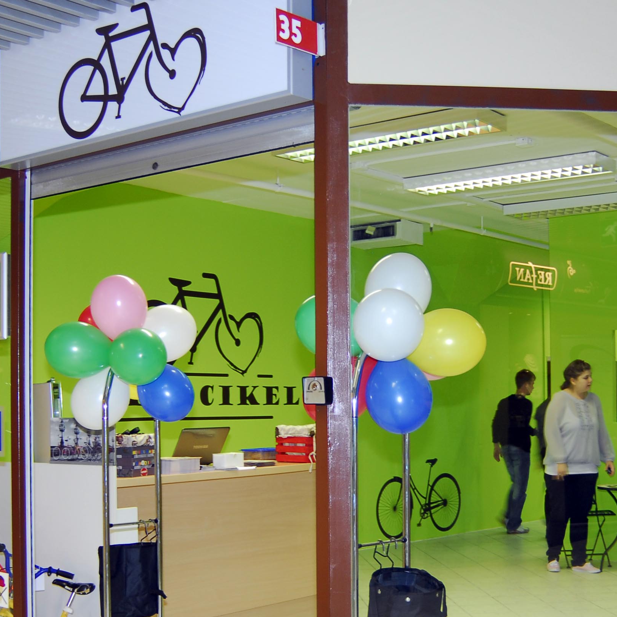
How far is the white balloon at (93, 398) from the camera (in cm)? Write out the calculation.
Edge pixels: (100, 371), (100, 429)
Physical size: about 26.2 cm
Size in the image = 429 - 371 = 58 px
Focal length: about 970 px
Distance = focal length * physical size / size in the image = 970 * 26.2 / 58 = 438.2 cm
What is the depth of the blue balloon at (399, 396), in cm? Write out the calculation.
Edge pixels: (401, 359), (401, 434)
Physical size: about 25.5 cm
Size in the image = 434 - 359 = 75 px
Distance = focal length * physical size / size in the image = 970 * 25.5 / 75 = 329.8 cm
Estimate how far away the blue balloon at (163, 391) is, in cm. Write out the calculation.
Edge pixels: (146, 412), (188, 378)
Physical size: about 23.4 cm
Size in the image = sqrt((188 - 146)^2 + (412 - 378)^2) = 54 px
Distance = focal length * physical size / size in the image = 970 * 23.4 / 54 = 420.3 cm
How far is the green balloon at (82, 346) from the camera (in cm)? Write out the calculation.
Edge pixels: (44, 350), (109, 350)
Physical size: about 27.7 cm
Size in the image = 109 - 44 = 65 px
Distance = focal length * physical size / size in the image = 970 * 27.7 / 65 = 413.4 cm
